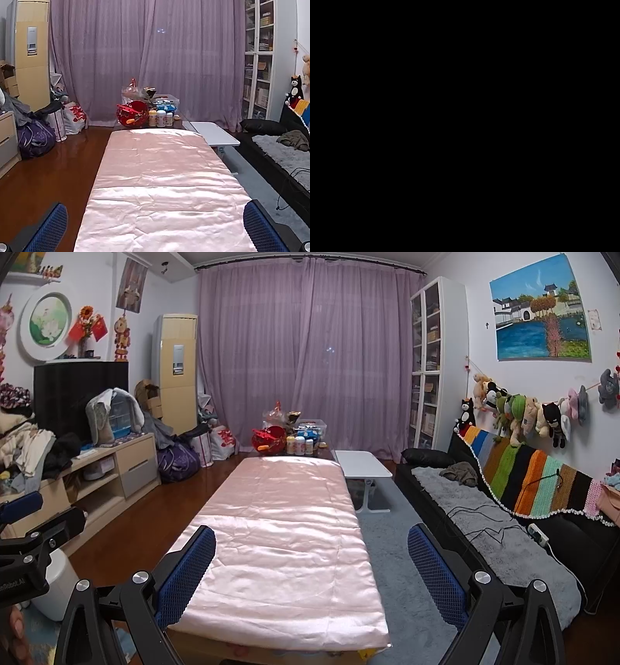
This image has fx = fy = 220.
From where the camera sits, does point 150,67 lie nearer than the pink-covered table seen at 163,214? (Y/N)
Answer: N
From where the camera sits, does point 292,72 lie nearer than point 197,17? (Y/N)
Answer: Y
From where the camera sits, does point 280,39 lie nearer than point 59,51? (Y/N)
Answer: Y
